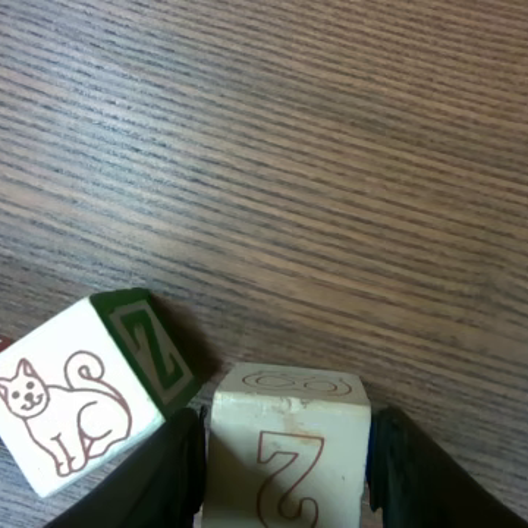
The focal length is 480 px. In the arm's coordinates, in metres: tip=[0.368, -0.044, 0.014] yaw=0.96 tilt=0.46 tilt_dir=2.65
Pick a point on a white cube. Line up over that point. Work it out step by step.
White cube: pixel (289, 415)
Where the gripper would land: (288, 433)
Error right in the image ≈ 0.001 m
Error up in the image ≈ 0.007 m
Image right, in the arm's axes = (cos(yaw), sin(yaw)) = (cos(0.96), sin(0.96)) = (0.574, 0.819)
Image up, in the arm's axes = (-sin(yaw), cos(yaw)) = (-0.819, 0.574)
Move = error right × image right + error up × image up = 0.001 × (0.574, 0.819) + 0.007 × (-0.819, 0.574) = (-0.005, 0.005) m
New position = tip + move = (0.368, -0.044) + (-0.005, 0.005) = (0.363, -0.039) m
Distance to move = √((-0.005)² + 0.005²) = 0.007 m
Lined up before moving (within 0.02 m)? 0.007 < 0.02, so yes
